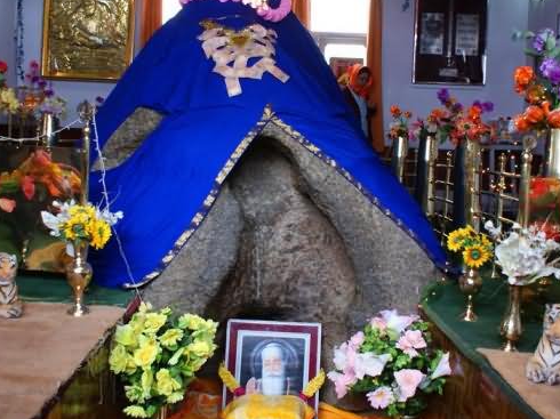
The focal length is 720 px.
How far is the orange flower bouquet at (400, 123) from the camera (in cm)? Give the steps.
Endpoints: (396, 104), (396, 137)
Physical size ≈ 22.3 cm
Size in pixels = 137 − 104 = 33 px
Depth = focal length × physical size ÷ size in pixels = 720 × 22.3 ÷ 33 = 486.5 cm
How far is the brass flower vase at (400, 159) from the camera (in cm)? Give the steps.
Endpoints: (403, 136), (398, 182)
Physical size ≈ 31.3 cm
Size in pixels = √((403 − 398)² + (182 − 136)²) = 46 px
Depth = focal length × physical size ÷ size in pixels = 720 × 31.3 ÷ 46 = 489.9 cm
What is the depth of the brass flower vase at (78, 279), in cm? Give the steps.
Endpoints: (78, 241), (80, 316)
Physical size ≈ 27.5 cm
Size in pixels = √((80 − 78)² + (316 − 241)²) = 75 px
Depth = focal length × physical size ÷ size in pixels = 720 × 27.5 ÷ 75 = 264.0 cm
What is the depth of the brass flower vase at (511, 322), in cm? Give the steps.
Endpoints: (511, 285), (511, 351)
Physical size ≈ 20.5 cm
Size in pixels = 351 − 285 = 66 px
Depth = focal length × physical size ÷ size in pixels = 720 × 20.5 ÷ 66 = 223.6 cm
